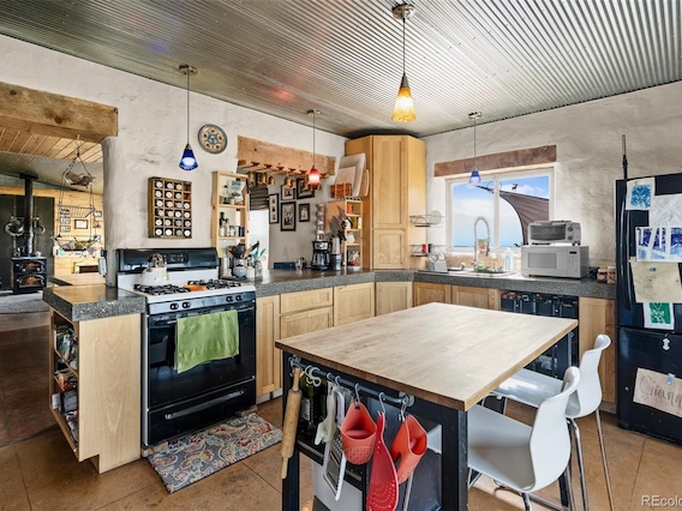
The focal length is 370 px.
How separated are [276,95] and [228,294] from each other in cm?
188

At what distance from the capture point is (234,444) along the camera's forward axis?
2370 mm

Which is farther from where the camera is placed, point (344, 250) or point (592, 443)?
point (344, 250)

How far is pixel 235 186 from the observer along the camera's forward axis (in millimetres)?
3472

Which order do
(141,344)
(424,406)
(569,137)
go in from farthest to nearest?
(569,137) → (141,344) → (424,406)

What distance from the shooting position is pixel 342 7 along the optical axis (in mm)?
2090

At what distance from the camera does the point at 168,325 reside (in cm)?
230

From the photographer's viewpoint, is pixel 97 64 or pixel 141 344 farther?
pixel 97 64

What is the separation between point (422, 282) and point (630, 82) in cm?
244

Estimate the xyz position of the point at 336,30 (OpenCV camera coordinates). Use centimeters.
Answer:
(-3, -140, 233)

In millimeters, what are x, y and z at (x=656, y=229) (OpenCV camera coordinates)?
(2046, -168, 2458)

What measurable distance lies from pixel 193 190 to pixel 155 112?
68cm

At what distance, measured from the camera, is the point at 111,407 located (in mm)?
2136

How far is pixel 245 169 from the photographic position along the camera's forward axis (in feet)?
13.3

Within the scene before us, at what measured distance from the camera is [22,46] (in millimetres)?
2401

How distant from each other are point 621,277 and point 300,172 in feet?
10.1

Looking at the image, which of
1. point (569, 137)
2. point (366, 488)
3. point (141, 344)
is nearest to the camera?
point (366, 488)

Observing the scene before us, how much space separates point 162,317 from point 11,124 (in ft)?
5.68

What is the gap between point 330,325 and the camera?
11.4ft

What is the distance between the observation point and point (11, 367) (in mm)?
3765

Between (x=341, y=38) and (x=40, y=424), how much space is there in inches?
133

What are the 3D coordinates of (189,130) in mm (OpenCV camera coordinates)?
(-1321, -1090, 3219)

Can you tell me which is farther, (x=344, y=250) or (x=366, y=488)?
(x=344, y=250)
